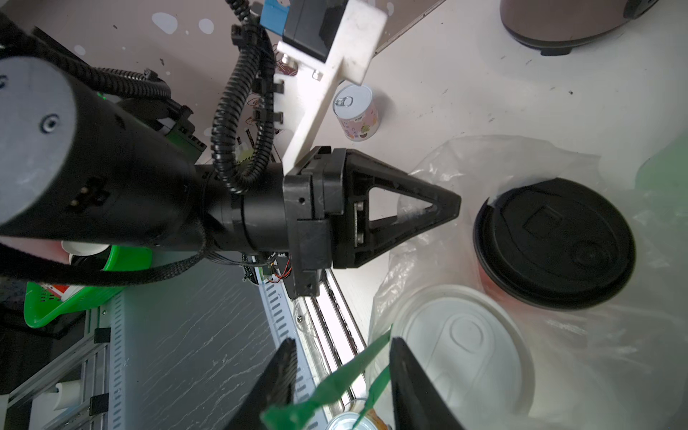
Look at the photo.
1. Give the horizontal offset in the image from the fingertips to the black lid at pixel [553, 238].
13.6cm to the right.
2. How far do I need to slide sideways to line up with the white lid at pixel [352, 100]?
1.4cm to the right.
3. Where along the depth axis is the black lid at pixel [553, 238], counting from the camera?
15.6cm.
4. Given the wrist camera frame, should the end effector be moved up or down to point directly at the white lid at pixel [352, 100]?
Up.
